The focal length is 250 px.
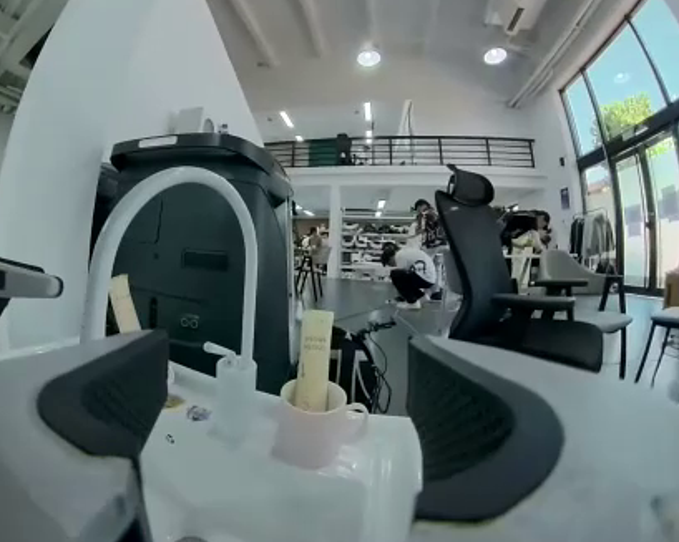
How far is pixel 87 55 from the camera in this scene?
0.306 meters

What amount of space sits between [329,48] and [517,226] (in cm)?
536.5

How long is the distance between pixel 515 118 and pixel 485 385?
23.803 feet

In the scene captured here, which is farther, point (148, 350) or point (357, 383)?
point (357, 383)

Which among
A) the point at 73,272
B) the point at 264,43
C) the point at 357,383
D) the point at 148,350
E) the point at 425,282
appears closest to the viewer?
the point at 148,350

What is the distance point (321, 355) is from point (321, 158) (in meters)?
6.182

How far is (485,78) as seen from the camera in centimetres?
453.7

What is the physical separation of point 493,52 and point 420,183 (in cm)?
326.6

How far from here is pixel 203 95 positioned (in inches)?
70.31

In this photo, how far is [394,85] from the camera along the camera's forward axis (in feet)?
16.133

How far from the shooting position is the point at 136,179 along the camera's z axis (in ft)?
1.752

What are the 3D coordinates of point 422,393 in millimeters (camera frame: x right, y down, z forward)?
(29, 42, 85)

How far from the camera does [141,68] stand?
1.018 m

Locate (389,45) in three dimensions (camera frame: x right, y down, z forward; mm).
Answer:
(1357, -4839, 4220)

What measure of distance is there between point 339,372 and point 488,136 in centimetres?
642.2

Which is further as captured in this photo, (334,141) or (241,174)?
(334,141)

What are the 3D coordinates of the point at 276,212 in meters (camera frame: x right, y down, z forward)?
(-0.181, -0.166, 0.695)

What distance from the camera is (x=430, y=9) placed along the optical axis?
318.5 centimetres

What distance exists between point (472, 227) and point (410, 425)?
2.903 feet

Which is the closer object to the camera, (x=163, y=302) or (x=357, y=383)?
(x=163, y=302)

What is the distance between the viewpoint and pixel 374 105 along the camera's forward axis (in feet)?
17.272

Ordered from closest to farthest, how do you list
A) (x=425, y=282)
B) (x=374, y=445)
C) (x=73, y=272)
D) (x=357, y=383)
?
(x=374, y=445) → (x=73, y=272) → (x=357, y=383) → (x=425, y=282)

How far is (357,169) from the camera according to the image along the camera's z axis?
551.5 cm
